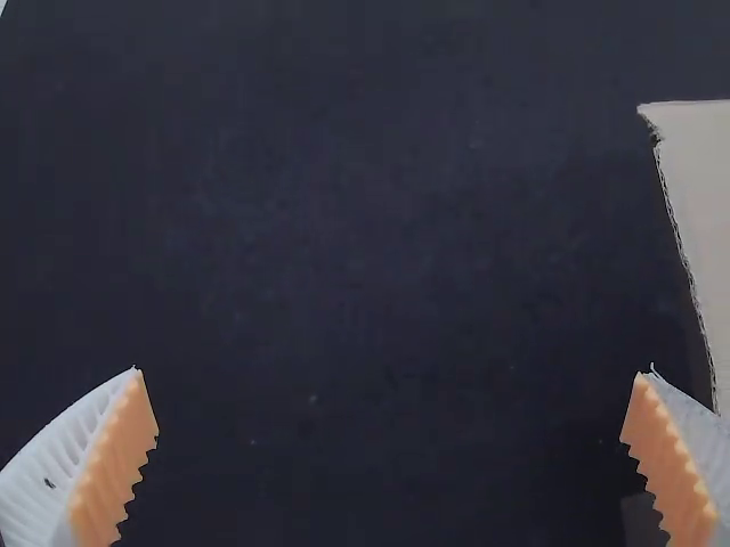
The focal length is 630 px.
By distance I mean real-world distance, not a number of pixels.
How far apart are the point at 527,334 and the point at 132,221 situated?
233 millimetres

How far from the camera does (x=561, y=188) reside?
0.329 m

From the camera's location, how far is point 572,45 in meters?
0.374

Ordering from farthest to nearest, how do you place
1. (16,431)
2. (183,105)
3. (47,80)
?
1. (47,80)
2. (183,105)
3. (16,431)

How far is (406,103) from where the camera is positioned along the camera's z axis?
0.362 m

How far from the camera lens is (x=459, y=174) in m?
0.338

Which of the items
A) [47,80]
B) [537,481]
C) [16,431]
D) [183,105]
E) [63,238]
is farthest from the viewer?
[47,80]

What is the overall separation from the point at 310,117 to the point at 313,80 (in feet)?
0.103

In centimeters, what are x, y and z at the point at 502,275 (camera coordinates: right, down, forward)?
(5.4, -0.5, 31.2)

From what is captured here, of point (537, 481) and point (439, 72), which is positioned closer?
point (537, 481)

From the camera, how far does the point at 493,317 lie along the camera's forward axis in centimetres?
30.4

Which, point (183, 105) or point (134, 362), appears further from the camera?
point (183, 105)

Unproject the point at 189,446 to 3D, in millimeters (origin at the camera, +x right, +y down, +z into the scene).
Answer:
(-101, 80, 289)

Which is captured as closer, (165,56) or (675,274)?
(675,274)

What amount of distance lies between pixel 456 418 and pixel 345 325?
0.234ft

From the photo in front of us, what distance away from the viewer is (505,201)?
32.9 cm

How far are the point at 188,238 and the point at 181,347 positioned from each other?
0.064 m

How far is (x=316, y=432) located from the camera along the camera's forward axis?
0.287 metres

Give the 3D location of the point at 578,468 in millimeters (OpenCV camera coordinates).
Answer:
(86, 85, 269)

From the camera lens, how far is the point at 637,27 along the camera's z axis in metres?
0.379

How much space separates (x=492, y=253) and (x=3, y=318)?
302 millimetres

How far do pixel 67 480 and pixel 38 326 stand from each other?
279mm

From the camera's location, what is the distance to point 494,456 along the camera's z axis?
276 mm
